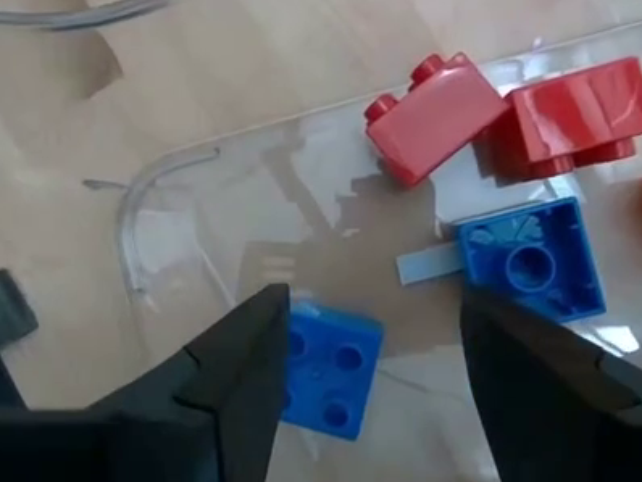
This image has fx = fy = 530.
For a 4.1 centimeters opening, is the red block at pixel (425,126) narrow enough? yep
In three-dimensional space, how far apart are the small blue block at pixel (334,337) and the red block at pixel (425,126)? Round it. about 6 centimeters
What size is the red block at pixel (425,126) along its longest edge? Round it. about 3 centimeters
